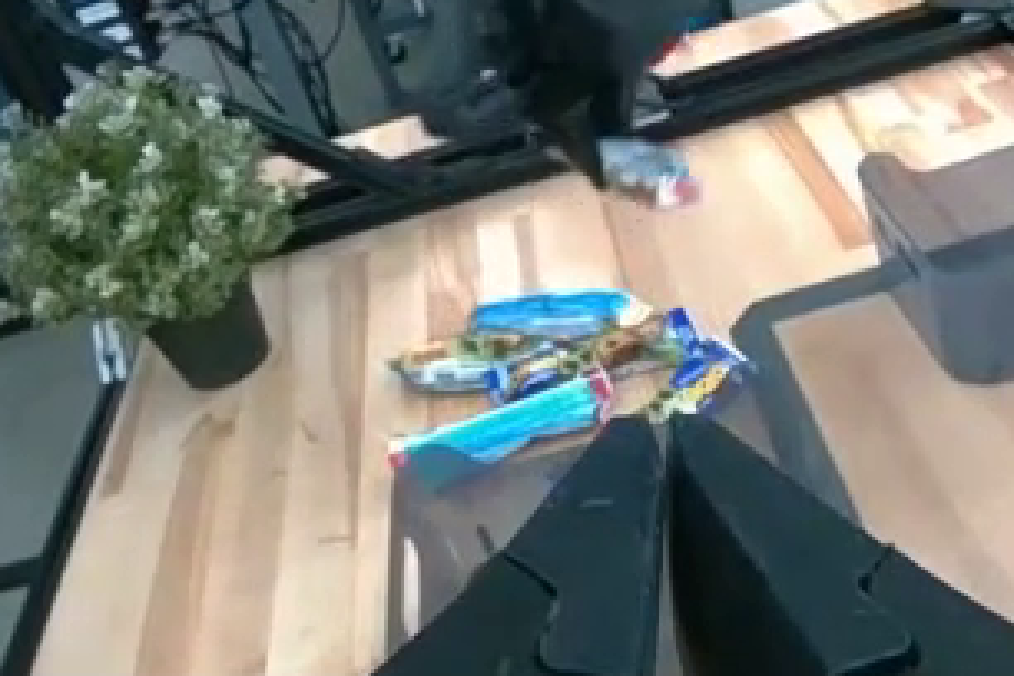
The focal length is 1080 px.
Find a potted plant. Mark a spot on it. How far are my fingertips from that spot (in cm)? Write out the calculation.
Where the fingertips would meet: pixel (681, 469), depth ≈ 10.9 cm
Potted plant: pixel (137, 207), depth ≈ 62.7 cm
Forward = object depth - fingertip depth = 62.7 - 10.9 = 51.8 cm
Right of the fingertips ≈ -26.5 cm
Down from the fingertips ≈ -6.4 cm
Total distance = √(forward² + right² + down²) = √(51.8² + (-26.5)² + (-6.4)²) = 58.5 cm
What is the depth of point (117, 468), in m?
0.71
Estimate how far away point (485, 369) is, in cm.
67.0
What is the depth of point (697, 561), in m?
0.09
